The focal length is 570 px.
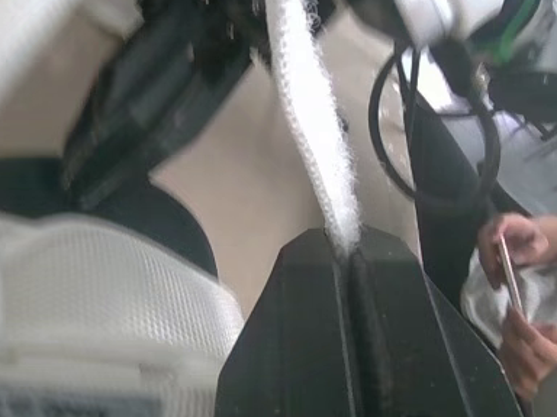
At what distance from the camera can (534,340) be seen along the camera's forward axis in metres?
0.669

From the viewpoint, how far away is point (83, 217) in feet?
0.565

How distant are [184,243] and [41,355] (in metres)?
0.110

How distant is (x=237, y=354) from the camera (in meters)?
0.064

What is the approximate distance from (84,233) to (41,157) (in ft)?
0.182

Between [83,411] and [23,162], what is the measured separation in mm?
112

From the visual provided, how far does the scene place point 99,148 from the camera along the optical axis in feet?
0.532

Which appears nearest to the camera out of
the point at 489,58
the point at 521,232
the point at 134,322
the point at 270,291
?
the point at 270,291

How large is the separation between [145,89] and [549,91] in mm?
249

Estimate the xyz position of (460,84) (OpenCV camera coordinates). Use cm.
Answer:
(6.2, -4.3, 19.6)

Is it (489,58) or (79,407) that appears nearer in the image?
(79,407)

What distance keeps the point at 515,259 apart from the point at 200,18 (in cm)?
77.2

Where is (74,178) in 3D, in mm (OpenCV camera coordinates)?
(-59, -9, 165)

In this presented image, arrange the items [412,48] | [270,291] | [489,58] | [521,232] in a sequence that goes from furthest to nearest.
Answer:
[521,232] > [489,58] > [412,48] > [270,291]

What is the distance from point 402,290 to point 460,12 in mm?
105

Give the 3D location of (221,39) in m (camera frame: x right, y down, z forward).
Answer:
(-0.017, -0.052, 0.177)

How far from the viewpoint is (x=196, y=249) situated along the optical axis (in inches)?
7.84

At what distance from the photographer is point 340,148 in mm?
82

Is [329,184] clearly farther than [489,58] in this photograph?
No

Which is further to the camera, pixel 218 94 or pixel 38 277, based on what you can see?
pixel 218 94

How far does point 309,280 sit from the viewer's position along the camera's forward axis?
0.071m

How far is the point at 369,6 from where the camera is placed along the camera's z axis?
0.158 metres

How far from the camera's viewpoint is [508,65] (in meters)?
0.314
